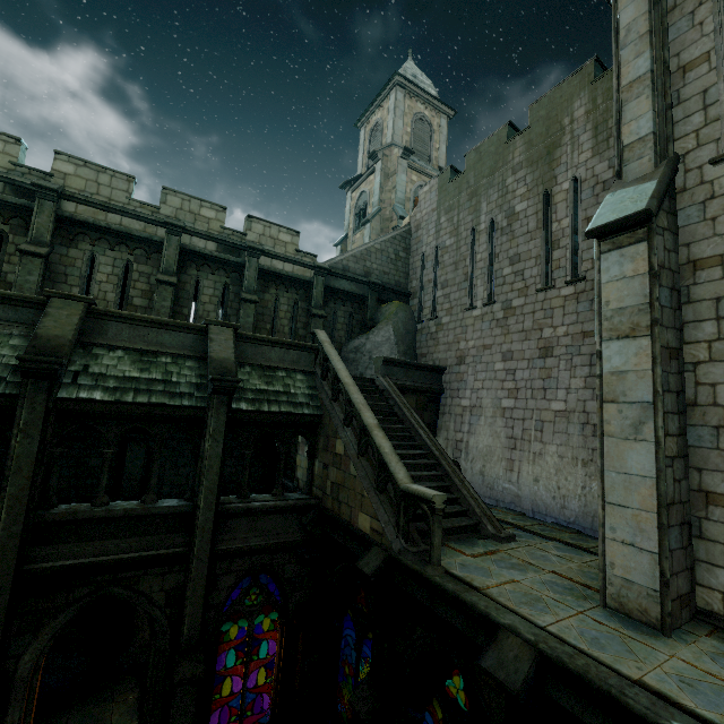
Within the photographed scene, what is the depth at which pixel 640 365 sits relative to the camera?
5543 mm

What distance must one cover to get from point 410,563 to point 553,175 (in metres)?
12.8

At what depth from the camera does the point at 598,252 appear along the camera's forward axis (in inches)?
247

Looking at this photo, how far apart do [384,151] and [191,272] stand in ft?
56.8

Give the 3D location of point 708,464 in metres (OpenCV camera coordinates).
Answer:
(5.28, 1.56, 5.52)

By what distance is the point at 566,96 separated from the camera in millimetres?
12320

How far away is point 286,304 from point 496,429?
949cm

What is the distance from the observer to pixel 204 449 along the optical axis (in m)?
8.74

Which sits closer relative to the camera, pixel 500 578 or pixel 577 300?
pixel 500 578

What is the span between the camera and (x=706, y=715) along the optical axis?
3.49 metres

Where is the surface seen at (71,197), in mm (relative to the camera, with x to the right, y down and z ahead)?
(-9205, -5222, 11484)

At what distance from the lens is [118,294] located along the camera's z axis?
12188 mm

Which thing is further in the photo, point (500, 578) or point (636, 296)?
point (500, 578)

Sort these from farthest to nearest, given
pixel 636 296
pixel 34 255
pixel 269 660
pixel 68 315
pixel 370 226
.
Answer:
pixel 370 226 → pixel 269 660 → pixel 34 255 → pixel 68 315 → pixel 636 296

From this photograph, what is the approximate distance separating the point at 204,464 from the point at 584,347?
10.7 meters

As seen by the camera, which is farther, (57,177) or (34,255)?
(57,177)

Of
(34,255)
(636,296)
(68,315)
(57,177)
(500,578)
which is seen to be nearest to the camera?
(636,296)

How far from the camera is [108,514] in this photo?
795 centimetres

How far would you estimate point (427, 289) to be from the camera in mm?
17328

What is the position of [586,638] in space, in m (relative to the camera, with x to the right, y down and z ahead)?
(2.90, 3.58, 4.68)

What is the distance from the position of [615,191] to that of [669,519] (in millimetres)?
5543

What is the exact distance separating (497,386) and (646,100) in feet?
27.3

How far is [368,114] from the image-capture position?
1113 inches
